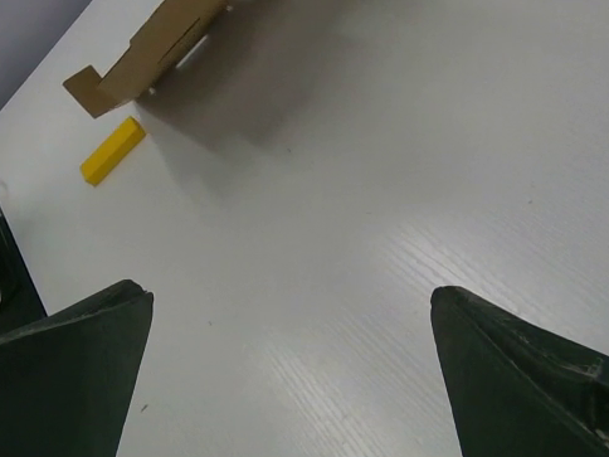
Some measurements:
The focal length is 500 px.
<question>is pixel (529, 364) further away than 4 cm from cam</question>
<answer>Yes.</answer>
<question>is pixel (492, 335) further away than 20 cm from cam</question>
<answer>No.</answer>
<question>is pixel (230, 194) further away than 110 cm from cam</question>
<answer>No.</answer>
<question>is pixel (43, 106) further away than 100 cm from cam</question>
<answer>No.</answer>
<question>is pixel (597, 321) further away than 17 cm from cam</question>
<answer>Yes.</answer>
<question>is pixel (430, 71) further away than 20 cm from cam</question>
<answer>Yes.</answer>
